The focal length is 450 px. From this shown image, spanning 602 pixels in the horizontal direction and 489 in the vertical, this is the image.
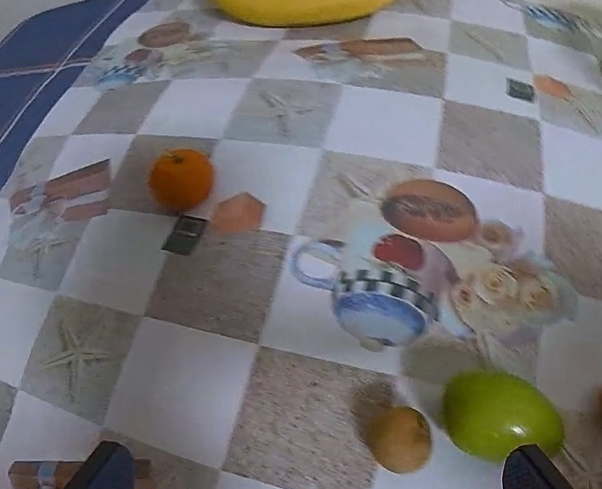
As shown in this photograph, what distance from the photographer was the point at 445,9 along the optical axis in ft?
1.147

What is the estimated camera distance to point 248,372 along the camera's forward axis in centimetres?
20.1

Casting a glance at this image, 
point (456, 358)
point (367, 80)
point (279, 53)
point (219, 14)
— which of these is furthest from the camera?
point (219, 14)

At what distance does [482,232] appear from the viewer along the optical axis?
225 millimetres

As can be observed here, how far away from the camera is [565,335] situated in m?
0.189

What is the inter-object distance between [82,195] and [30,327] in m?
0.095

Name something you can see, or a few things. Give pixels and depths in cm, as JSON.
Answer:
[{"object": "lone orange", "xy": [180, 177], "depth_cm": 23.6}, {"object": "green mango", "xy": [503, 415], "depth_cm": 14.7}]

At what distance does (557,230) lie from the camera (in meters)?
0.220

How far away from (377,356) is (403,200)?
3.54 inches

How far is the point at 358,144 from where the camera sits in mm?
265

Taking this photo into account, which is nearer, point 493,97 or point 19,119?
point 493,97

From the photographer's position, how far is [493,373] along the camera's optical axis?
0.525ft

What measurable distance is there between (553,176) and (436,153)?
0.075m

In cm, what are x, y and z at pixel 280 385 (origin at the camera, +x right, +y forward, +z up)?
(-0.9, 19.6, -6.4)

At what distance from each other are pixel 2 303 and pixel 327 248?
0.211 metres

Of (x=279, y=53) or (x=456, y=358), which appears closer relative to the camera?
(x=456, y=358)

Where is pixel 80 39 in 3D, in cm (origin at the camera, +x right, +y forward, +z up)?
(-24.0, 41.1, 23.5)

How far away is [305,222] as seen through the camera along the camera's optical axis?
0.789ft
